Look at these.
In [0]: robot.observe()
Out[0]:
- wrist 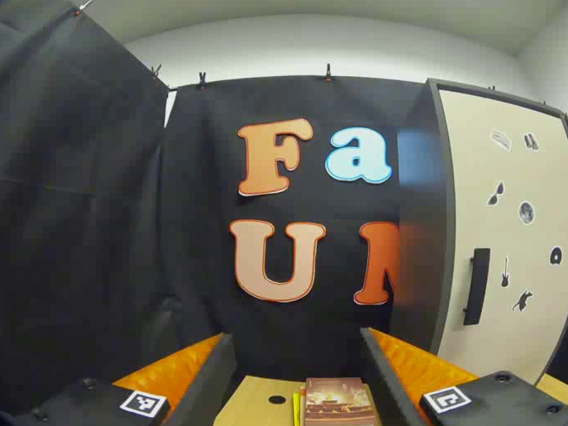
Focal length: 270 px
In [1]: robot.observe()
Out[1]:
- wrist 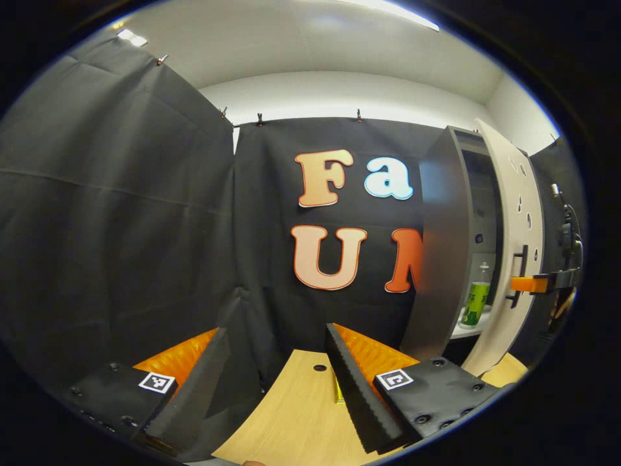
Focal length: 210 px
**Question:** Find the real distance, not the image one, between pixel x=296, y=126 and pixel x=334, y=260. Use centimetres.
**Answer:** 89.5

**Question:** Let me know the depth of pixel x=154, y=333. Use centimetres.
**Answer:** 41.8

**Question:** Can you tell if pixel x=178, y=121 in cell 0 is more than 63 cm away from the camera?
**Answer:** yep

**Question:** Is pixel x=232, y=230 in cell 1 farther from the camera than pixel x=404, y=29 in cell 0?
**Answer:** nope

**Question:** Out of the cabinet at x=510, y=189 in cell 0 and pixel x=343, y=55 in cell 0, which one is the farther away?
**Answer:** pixel x=343, y=55 in cell 0

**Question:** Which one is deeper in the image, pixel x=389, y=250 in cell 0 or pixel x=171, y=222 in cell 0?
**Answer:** pixel x=171, y=222 in cell 0

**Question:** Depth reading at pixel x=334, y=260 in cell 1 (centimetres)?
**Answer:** 95.0

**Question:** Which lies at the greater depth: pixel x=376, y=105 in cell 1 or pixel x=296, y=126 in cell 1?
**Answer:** pixel x=376, y=105 in cell 1

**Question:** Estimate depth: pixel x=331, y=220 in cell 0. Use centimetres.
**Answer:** 90.0

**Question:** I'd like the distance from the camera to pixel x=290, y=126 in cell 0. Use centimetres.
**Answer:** 99.9

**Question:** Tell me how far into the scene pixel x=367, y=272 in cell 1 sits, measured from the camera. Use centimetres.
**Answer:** 91.1

